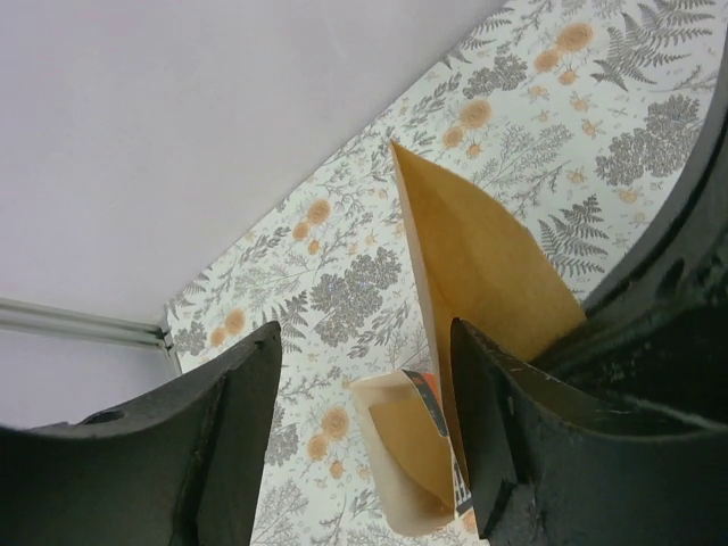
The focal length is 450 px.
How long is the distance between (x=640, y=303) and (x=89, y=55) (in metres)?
0.53

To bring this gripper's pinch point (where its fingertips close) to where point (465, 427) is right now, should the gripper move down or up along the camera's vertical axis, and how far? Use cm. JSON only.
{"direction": "down", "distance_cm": 2.4}

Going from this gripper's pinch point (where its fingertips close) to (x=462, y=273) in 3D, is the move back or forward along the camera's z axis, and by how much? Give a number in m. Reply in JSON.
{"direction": "back", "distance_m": 0.029}

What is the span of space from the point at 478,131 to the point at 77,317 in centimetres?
65.6

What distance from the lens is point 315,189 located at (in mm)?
685

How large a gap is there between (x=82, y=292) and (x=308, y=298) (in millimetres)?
348

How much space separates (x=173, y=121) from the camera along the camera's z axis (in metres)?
0.53

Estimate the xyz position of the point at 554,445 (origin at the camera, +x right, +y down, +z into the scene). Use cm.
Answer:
(2.8, 2.6, 6.7)

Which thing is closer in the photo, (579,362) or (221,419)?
(221,419)

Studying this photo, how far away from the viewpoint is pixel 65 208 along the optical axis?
1.801 ft

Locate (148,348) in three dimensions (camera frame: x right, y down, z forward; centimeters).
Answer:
(-39.5, 13.2, 78.7)

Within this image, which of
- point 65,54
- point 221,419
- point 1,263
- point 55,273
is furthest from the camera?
point 55,273

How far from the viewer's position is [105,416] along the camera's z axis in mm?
74

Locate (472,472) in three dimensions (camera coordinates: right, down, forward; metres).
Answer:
(0.027, 0.053, 0.119)

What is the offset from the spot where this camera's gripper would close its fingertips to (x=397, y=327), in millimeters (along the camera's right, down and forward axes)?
(36, 47, 413)

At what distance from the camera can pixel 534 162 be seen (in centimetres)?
53.4

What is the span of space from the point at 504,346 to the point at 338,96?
566 mm

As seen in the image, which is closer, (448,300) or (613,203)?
(448,300)

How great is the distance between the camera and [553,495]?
6.8 centimetres

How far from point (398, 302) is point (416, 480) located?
0.22 m

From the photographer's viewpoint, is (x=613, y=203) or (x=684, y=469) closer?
(x=684, y=469)

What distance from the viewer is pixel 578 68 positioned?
53.8 cm

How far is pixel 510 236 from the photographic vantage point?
10.9 centimetres

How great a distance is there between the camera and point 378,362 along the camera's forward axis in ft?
1.84

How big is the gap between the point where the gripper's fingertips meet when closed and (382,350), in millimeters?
422

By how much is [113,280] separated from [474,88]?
0.60 metres

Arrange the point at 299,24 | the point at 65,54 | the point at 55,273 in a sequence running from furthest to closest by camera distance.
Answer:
the point at 55,273 → the point at 299,24 → the point at 65,54
